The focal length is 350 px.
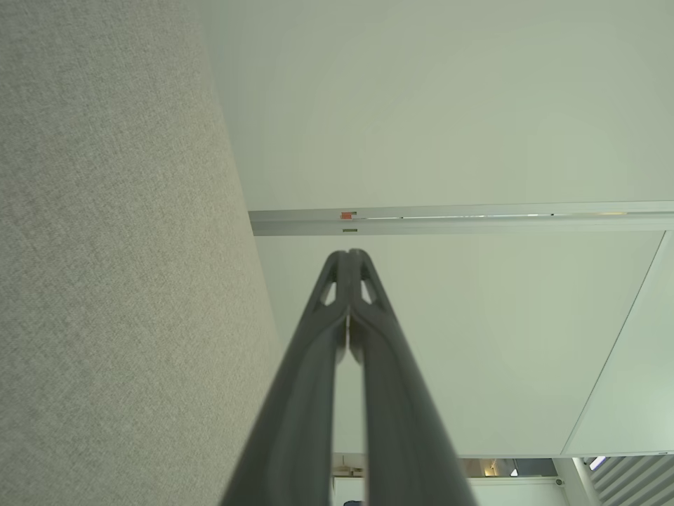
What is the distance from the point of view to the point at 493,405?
1056mm

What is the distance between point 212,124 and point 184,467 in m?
0.311

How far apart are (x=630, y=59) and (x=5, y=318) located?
877 millimetres

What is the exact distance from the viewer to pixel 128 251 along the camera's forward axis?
214 millimetres

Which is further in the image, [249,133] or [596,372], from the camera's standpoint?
[596,372]

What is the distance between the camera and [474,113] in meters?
0.640

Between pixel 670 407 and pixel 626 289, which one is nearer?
pixel 626 289

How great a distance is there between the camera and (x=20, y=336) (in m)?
0.149

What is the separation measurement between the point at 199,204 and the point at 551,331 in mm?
929

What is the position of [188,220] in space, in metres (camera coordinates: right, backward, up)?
(-0.124, -0.284, 0.028)

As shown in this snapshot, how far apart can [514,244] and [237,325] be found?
0.646 meters

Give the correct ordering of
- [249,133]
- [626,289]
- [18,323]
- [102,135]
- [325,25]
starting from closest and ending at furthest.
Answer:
[18,323] < [102,135] < [325,25] < [249,133] < [626,289]

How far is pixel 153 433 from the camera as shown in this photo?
0.242 m

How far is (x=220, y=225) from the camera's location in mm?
346

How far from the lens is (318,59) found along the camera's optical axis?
0.608m

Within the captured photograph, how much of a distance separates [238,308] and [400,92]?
49.3 cm

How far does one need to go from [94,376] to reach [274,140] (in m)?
0.587

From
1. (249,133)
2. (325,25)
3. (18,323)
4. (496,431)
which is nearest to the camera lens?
(18,323)

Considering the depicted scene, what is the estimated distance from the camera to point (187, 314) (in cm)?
28.5

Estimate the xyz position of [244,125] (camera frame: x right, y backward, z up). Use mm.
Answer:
(-187, -681, 259)

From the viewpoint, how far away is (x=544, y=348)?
3.016 feet

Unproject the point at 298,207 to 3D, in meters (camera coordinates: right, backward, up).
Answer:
(-0.087, -0.776, 0.104)

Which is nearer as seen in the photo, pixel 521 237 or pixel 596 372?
pixel 521 237
